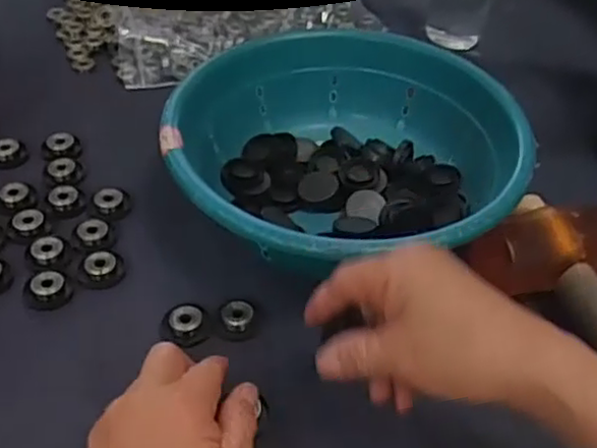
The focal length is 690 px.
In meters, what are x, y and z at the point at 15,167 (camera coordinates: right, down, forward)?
(-0.238, -0.047, 0.593)

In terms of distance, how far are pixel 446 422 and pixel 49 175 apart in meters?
0.365

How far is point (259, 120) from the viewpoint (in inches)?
23.93

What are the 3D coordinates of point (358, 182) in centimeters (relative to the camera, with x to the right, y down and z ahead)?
(4.8, -3.3, 55.6)

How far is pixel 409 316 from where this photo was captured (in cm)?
31.6

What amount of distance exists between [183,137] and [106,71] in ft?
0.768

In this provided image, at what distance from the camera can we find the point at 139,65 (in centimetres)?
68.5

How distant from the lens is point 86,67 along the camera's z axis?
0.695 meters

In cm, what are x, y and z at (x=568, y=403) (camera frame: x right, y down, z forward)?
(11.2, 7.5, 28.4)

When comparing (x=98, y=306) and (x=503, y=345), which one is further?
(x=98, y=306)

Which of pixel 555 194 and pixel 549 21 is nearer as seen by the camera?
pixel 555 194

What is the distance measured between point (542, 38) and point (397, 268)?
632 millimetres

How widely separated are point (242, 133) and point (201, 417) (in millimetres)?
299

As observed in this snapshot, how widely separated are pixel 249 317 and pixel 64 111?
0.306 meters

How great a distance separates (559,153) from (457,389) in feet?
1.702

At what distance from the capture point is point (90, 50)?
27.91 inches

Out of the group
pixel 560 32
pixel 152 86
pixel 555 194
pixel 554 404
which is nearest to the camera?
pixel 554 404

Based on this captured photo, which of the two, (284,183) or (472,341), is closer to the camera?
(472,341)

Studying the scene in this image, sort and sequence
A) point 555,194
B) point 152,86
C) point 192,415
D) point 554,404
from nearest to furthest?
point 554,404
point 192,415
point 152,86
point 555,194

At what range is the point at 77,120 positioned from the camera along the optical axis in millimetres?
639

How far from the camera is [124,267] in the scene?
50.8 cm

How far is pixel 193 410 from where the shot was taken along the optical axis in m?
0.358

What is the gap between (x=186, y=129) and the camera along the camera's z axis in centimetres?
51.0
